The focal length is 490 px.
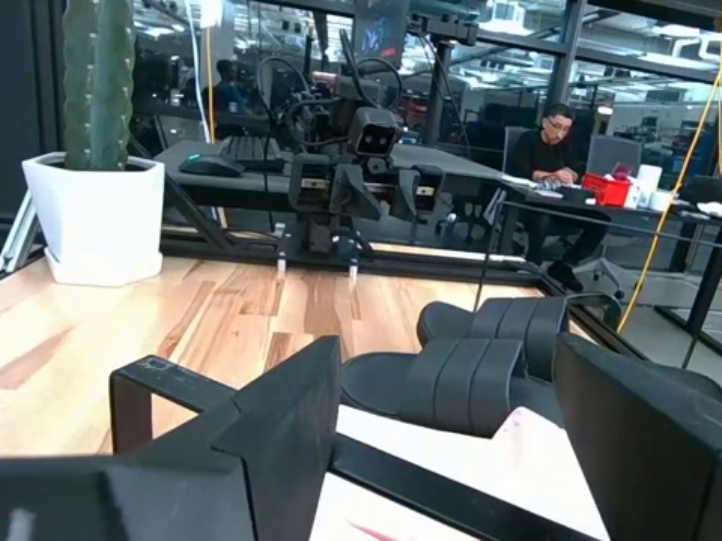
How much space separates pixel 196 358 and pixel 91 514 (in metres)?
0.469

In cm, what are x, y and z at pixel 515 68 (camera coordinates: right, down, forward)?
(130.1, -170.2, 397.6)

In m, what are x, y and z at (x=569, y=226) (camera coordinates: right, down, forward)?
(1.652, -0.352, 3.703)

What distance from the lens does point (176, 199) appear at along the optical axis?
2.362 feet

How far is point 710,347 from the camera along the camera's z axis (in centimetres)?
309.8

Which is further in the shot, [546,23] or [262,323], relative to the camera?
[546,23]

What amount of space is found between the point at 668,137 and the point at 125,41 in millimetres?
4785

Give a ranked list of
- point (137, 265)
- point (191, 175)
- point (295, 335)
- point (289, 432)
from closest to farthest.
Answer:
point (289, 432) → point (295, 335) → point (137, 265) → point (191, 175)

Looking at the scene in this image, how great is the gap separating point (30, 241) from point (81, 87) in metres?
0.223

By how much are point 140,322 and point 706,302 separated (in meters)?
3.874

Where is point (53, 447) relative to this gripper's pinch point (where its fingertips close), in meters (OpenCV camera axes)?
(-0.230, 0.102, 0.243)

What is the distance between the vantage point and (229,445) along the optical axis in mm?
62

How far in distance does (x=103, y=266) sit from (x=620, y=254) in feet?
15.217

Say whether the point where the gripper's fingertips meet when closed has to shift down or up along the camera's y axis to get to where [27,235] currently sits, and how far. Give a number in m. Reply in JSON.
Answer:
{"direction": "up", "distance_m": 0.064}

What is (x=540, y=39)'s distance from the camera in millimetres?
3882

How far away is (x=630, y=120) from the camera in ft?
13.515

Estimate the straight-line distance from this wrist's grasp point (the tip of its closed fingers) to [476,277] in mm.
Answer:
711

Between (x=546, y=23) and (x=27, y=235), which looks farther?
(x=546, y=23)

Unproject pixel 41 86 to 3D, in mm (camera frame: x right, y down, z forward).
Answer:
(-404, -235, 658)

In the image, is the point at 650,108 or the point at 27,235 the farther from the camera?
the point at 650,108

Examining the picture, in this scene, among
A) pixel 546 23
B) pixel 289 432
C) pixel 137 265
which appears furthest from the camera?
pixel 546 23

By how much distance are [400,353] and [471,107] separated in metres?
4.091

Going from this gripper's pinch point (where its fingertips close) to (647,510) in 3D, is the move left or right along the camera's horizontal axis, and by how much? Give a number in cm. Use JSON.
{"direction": "right", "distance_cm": 2.1}

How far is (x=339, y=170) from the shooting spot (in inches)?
23.22

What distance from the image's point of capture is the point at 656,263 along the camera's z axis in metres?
4.588

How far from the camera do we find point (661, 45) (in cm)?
394.9

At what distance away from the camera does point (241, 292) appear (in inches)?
25.56
